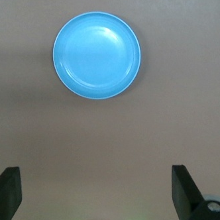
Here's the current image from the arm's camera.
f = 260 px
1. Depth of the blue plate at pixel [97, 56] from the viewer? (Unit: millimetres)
Its depth is about 595 mm.
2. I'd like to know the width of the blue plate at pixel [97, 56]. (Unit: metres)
Somewhere near 0.199 m.
